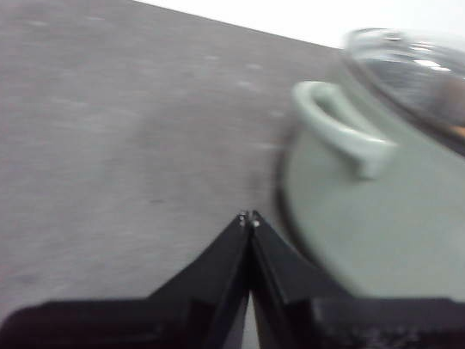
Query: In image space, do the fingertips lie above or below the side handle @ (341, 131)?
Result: below
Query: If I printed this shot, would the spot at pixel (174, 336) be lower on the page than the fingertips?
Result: yes
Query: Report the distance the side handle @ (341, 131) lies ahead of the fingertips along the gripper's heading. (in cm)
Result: 8.6 centimeters
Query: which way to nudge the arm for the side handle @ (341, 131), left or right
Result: right
